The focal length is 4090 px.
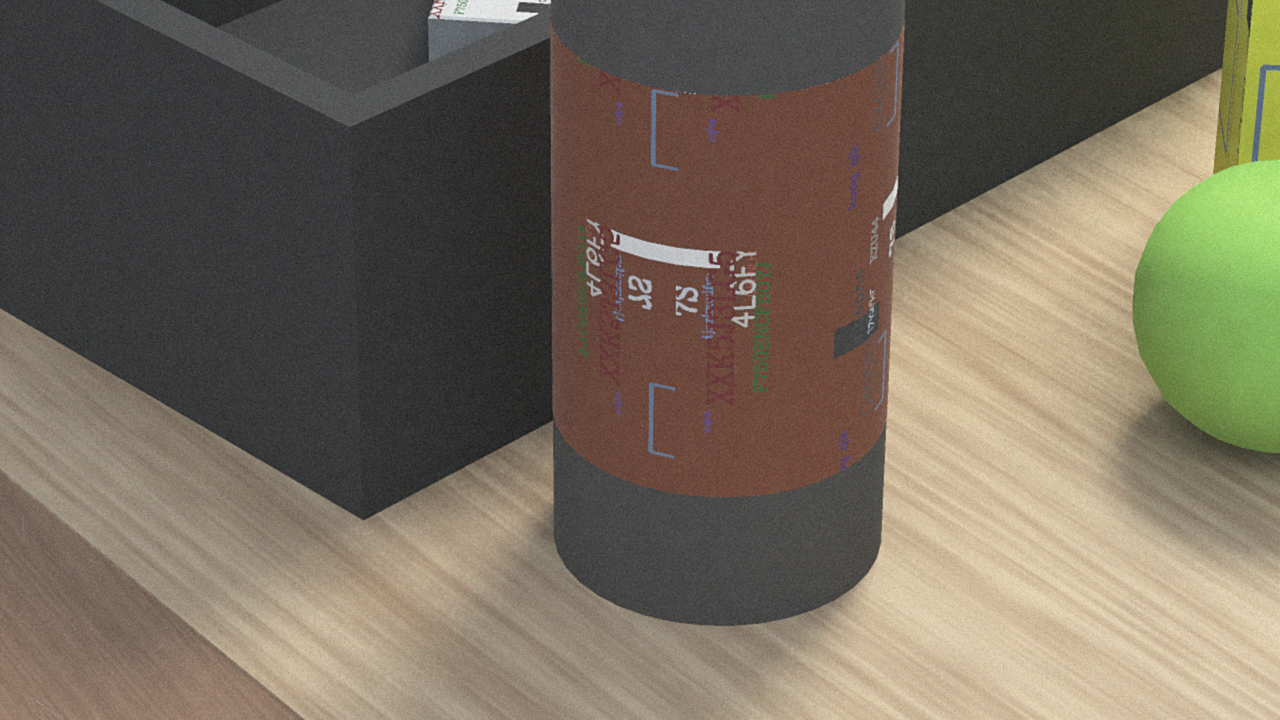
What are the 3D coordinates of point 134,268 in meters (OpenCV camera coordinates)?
(-0.140, -0.025, 1.137)

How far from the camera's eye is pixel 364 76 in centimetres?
131.7

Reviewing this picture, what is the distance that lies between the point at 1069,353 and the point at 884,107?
0.192 metres

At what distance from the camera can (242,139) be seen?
1076 millimetres

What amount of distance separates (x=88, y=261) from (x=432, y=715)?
0.200m

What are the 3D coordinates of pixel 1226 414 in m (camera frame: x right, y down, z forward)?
(0.158, 0.015, 1.105)

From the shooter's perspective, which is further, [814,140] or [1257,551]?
[1257,551]

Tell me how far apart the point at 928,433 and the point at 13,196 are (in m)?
0.269

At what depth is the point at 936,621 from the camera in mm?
1064

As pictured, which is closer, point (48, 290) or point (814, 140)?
point (814, 140)

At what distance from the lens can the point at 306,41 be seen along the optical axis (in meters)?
1.338

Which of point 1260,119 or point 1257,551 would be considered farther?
point 1260,119

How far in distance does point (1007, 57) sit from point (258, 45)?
0.254 metres

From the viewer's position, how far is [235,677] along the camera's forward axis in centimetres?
104.3

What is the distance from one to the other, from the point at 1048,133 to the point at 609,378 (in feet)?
0.931

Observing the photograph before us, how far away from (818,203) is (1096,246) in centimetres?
24.7

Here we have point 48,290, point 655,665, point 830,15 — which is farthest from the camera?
point 48,290

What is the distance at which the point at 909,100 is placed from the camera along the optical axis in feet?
3.979

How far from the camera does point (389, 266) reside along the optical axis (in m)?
1.072

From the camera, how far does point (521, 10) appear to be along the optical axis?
1.294 metres

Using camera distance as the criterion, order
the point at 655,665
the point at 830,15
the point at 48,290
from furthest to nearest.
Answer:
1. the point at 48,290
2. the point at 655,665
3. the point at 830,15

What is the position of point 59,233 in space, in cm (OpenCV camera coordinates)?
(-16.4, -3.6, 115.8)

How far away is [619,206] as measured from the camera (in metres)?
1.007
